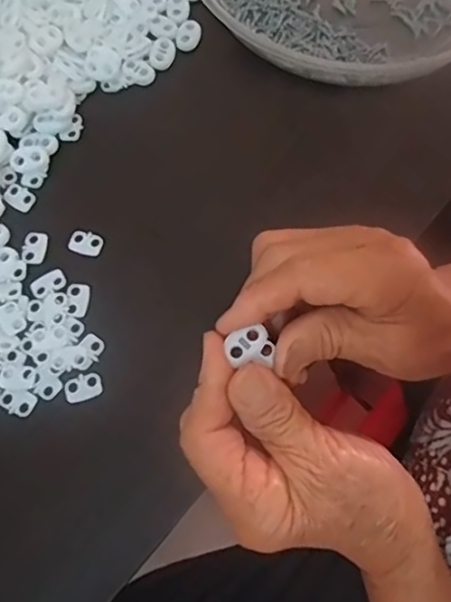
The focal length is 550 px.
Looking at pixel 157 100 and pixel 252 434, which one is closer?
pixel 252 434

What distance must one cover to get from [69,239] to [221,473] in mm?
172

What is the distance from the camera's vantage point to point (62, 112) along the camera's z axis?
33.8cm

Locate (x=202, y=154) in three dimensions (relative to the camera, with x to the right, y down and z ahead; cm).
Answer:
(-1.4, -9.3, 34.6)

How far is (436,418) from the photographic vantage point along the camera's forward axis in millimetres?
379

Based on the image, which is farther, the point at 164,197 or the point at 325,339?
the point at 164,197

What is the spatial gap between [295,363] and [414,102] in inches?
8.16

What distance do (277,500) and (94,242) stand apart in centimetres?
18.2

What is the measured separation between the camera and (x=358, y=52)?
349 millimetres

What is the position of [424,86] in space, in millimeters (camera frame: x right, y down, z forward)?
(128, -138, 335)

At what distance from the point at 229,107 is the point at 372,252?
0.17m

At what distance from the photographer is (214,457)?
0.752 ft

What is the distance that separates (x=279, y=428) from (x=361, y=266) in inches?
2.98

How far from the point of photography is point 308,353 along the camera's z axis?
24.1 cm

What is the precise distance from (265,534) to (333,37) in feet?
0.99

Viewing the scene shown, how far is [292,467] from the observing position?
230 millimetres

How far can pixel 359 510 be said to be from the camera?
0.23 m

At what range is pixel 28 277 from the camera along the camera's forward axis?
32.8 centimetres

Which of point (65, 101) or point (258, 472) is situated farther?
point (65, 101)

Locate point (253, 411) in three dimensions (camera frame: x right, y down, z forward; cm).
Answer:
(1.3, 4.6, 23.8)

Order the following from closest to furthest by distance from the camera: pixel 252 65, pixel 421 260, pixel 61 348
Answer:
pixel 421 260 → pixel 61 348 → pixel 252 65

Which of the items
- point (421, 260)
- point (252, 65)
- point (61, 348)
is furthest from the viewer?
point (252, 65)

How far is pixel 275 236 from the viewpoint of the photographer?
262 millimetres
